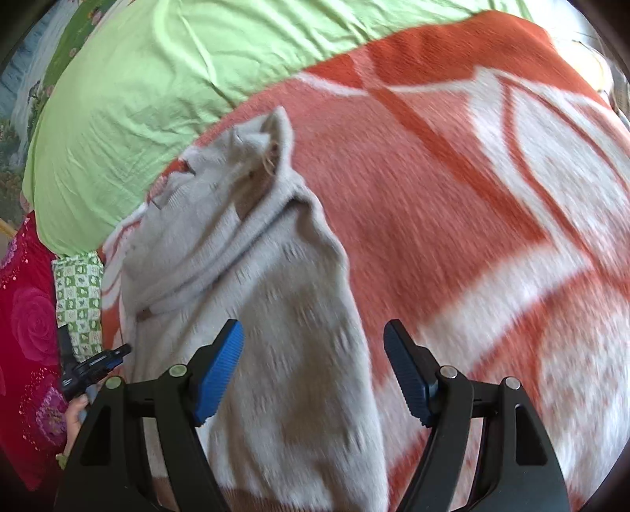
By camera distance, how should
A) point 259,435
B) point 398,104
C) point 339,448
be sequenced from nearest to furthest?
1. point 339,448
2. point 259,435
3. point 398,104

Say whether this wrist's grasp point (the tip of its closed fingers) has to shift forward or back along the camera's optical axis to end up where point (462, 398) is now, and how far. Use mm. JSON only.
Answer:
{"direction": "back", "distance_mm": 72}

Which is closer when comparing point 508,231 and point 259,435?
point 508,231

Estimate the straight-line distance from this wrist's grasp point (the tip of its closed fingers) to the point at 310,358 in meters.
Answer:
0.066

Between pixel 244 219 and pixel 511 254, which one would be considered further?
pixel 244 219

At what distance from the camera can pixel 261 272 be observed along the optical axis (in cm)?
24.0

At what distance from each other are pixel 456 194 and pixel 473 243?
4.5cm

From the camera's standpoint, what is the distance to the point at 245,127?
315 millimetres

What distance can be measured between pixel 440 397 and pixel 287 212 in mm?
212

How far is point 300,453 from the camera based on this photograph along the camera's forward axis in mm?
146

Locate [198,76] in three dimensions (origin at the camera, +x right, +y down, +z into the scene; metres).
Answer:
(-0.171, -0.273, 0.253)

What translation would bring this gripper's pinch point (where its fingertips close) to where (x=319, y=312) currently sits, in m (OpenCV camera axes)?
(0.004, 0.005, 0.063)

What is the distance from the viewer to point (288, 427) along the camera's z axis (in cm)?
16.4

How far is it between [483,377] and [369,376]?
0.081 metres

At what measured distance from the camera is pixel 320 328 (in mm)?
187

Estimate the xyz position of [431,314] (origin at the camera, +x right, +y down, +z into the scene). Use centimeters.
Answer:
(8.2, 3.7, 15.2)

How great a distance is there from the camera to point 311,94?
0.952ft

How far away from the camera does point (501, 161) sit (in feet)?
0.485

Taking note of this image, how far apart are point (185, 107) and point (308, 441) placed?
0.454 m

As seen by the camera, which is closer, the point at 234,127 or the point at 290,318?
the point at 290,318

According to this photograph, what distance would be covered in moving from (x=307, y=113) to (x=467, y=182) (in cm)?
23.4

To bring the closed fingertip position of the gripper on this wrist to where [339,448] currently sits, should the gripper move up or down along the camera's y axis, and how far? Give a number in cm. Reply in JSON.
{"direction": "down", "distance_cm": 9.3}

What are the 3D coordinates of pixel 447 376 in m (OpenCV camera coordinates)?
(0.046, 0.040, 0.068)

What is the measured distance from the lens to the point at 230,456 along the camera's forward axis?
0.176m

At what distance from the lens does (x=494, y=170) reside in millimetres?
151

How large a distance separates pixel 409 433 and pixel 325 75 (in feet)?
1.374

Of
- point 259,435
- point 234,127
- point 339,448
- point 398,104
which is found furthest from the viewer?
point 234,127
